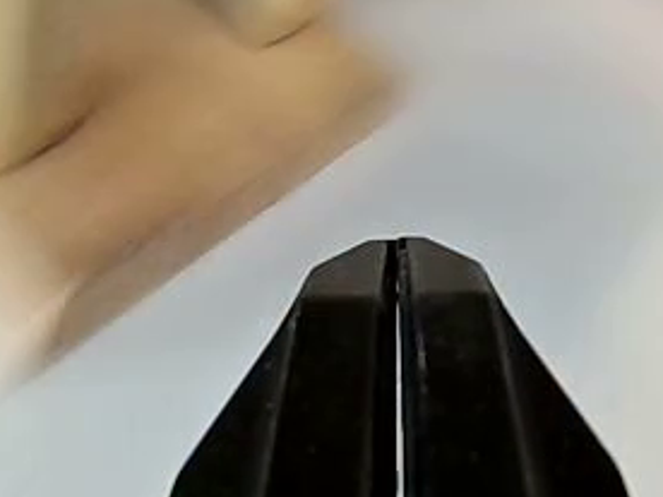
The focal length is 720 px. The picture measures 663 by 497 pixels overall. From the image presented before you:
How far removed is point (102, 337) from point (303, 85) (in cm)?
9.7

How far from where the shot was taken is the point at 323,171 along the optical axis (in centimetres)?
23.2

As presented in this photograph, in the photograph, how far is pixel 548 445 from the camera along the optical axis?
0.06 metres

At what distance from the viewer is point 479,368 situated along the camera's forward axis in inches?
2.66

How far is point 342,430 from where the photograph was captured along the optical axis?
0.211 feet

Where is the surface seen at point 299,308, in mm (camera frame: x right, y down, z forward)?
(-3, 6, 78)

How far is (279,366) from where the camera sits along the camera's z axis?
0.233 ft

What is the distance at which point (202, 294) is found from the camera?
187 mm

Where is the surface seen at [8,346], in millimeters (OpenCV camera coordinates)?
(-66, 20, 157)

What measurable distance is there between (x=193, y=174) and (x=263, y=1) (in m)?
0.07

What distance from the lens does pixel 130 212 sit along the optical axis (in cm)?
16.8

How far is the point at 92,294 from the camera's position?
16.0cm

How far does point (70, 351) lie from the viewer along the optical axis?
0.17 meters

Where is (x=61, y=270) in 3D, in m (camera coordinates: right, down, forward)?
(-0.055, 0.004, 0.153)
